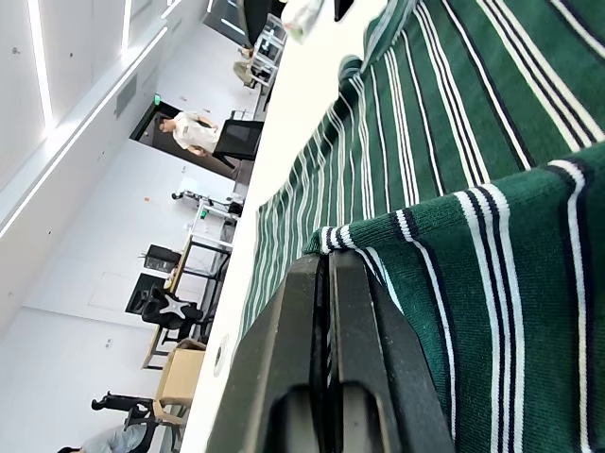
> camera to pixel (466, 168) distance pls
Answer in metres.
Pixel (466, 168) is at a depth of 0.142 m.
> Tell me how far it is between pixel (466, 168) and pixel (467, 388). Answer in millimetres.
A string stretched from pixel (466, 168) to pixel (467, 388) would measure 105 mm.
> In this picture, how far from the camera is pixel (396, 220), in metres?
From the lens, pixel (396, 220) is about 0.075 m away.
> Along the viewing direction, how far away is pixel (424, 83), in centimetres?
The range from the camera to pixel (424, 83) is 19.6 cm.
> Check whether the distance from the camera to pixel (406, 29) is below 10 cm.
no
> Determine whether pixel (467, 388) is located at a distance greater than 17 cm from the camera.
no
